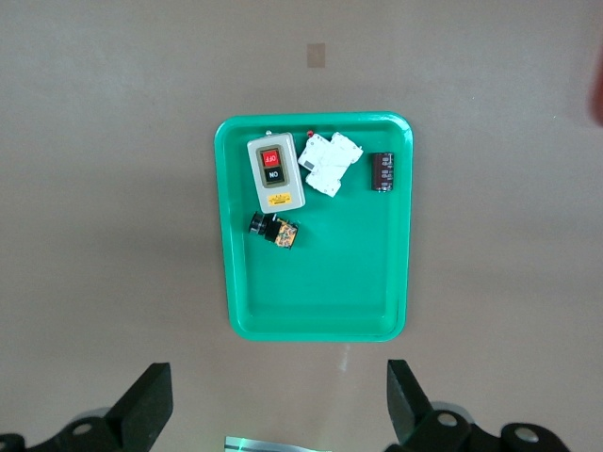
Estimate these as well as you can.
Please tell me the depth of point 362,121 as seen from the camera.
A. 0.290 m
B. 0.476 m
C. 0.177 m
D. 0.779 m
B
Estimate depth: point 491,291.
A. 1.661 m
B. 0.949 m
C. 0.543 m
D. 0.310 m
C
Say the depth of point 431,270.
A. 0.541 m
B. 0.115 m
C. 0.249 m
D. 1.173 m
A
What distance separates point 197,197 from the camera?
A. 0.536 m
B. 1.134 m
A
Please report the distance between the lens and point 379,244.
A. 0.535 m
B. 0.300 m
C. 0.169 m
A
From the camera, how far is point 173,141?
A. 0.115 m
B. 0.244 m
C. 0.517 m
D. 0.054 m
C
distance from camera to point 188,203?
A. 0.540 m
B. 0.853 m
A
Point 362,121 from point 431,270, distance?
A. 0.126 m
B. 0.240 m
B
